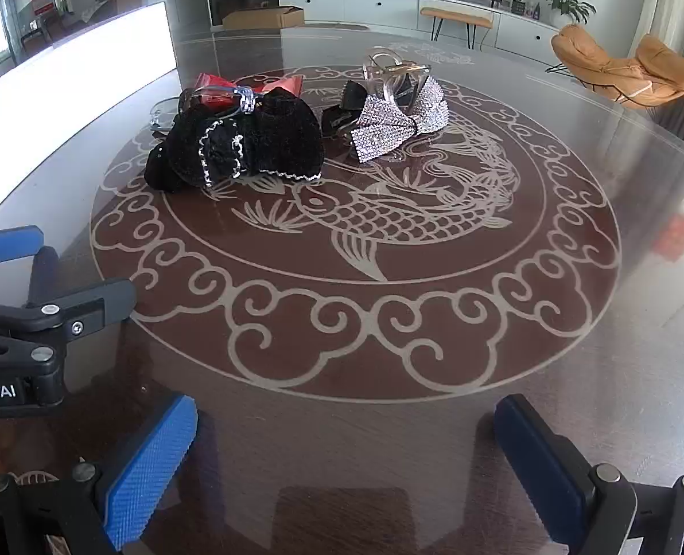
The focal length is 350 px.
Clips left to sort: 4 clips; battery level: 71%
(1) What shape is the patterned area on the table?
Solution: Round, like a circle.
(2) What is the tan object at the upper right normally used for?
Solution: It is normally used for sitting on.
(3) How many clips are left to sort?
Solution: There are 4 clips left to sort.
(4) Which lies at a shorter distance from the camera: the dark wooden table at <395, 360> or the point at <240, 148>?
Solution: The dark wooden table.
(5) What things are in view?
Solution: Bow hair accessories, a table, an armchair, a plant, cabinets and gripper fingers.
